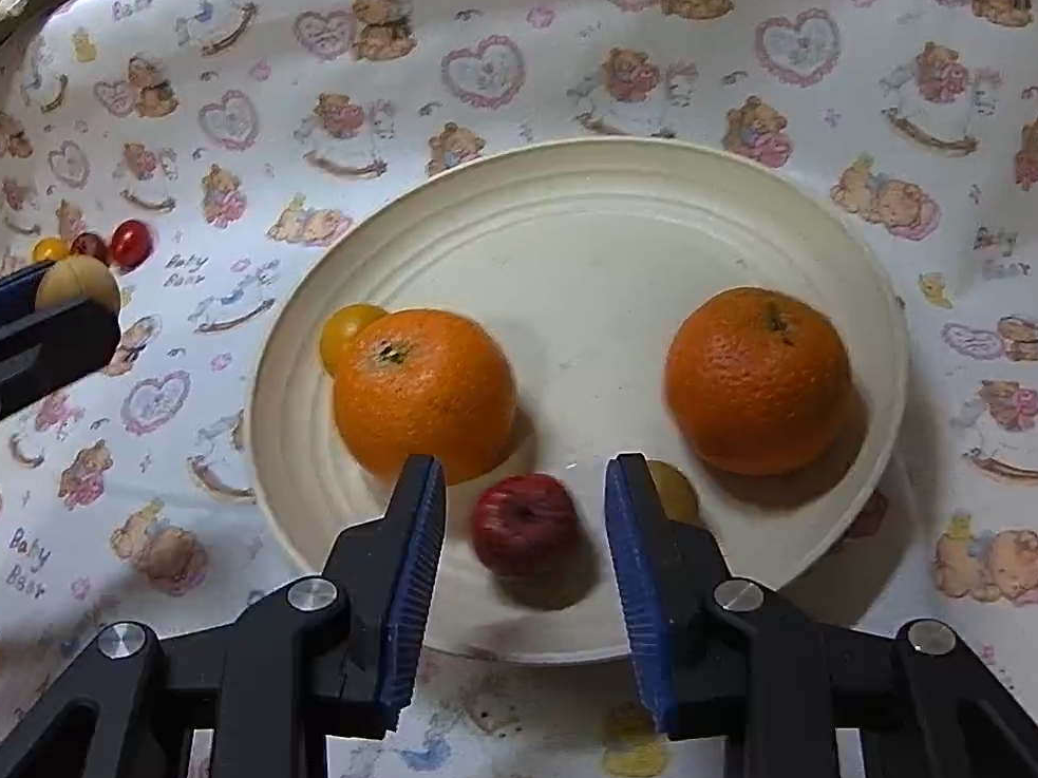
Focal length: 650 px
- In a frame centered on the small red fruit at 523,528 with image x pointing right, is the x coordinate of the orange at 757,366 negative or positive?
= positive
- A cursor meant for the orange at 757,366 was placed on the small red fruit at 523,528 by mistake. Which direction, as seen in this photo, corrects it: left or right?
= right
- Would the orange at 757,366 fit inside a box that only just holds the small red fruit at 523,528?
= no
